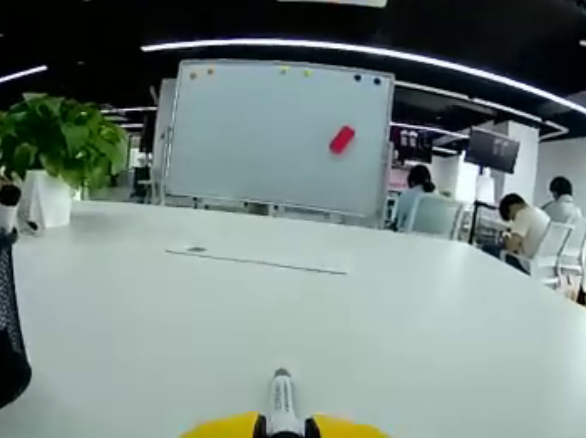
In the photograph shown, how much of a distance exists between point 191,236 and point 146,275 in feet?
0.918

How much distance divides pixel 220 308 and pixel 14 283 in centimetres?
21.0

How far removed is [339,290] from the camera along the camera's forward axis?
17.77 inches

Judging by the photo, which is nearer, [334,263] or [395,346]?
[395,346]

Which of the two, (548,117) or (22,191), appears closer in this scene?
(22,191)

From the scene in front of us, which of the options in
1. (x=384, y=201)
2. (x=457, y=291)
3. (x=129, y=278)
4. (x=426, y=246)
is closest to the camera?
(x=129, y=278)

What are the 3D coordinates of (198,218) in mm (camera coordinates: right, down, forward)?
(-257, -5, 941)

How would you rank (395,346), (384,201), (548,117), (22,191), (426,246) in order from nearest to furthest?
(395,346) < (22,191) < (426,246) < (384,201) < (548,117)

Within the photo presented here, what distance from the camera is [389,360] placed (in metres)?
0.269

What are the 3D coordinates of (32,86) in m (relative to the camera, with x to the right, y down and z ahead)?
(-4.062, -2.282, 4.208)

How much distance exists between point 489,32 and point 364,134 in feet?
9.635

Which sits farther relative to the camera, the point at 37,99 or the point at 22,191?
the point at 22,191

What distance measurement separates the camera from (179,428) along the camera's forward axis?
0.161m

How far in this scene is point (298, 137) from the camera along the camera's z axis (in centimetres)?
137.4

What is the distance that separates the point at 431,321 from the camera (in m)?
0.365

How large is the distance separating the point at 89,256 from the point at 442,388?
1.606 feet

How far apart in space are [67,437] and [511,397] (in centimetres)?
30.4

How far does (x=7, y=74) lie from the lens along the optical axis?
3.784 meters

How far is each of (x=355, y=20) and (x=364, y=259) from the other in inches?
139.21

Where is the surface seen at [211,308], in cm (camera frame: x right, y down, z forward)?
(-8.2, 9.0, 34.1)

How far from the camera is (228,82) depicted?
1380 millimetres

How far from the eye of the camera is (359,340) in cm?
30.4

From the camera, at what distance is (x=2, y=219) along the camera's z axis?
0.146 meters
